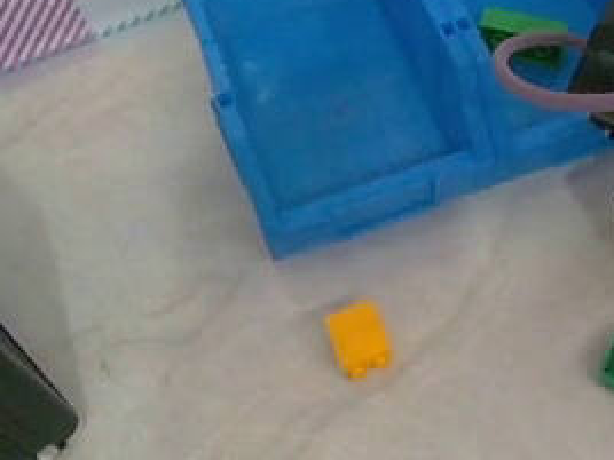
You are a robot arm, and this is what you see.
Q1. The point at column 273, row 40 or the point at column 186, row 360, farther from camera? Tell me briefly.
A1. The point at column 273, row 40, I'd say.

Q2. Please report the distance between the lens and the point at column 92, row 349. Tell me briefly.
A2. 60.1 centimeters, roughly.

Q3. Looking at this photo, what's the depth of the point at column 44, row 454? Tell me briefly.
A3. Around 54.2 centimeters.

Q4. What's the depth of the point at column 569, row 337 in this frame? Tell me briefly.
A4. Approximately 54.7 centimeters.

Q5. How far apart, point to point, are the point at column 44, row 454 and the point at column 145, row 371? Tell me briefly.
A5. Estimated: 7.6 centimeters.

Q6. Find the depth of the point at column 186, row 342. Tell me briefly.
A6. Its depth is about 59.2 centimeters.

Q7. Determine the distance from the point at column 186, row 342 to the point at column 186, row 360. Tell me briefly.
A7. Around 1.2 centimeters.

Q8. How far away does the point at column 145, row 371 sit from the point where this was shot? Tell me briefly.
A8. Approximately 58.6 centimeters.

